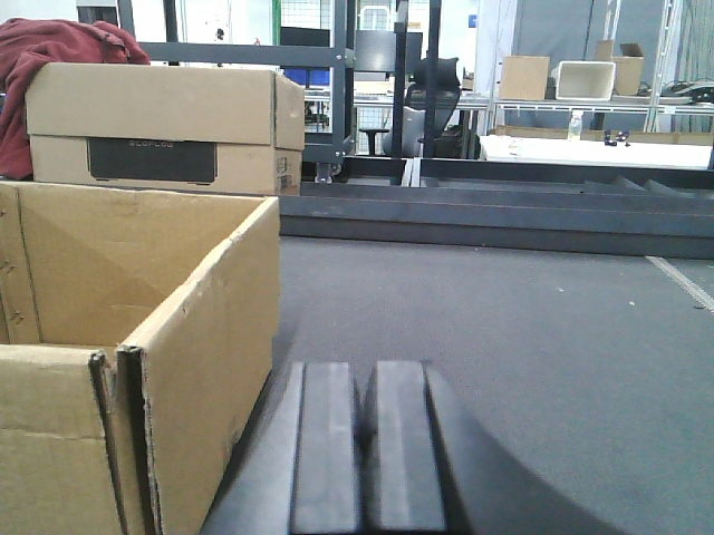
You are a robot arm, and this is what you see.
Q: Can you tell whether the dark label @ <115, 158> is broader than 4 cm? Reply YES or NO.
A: YES
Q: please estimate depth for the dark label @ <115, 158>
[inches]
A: 41.6 in from the camera.
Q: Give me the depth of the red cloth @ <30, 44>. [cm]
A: The depth is 105.2 cm.
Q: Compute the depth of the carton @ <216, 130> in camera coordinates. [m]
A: The depth is 1.019 m.
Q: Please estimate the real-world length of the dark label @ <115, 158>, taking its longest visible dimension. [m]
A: I make the dark label @ <115, 158> about 0.245 m.
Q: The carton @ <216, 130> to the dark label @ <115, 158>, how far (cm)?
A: About 20.9 cm.
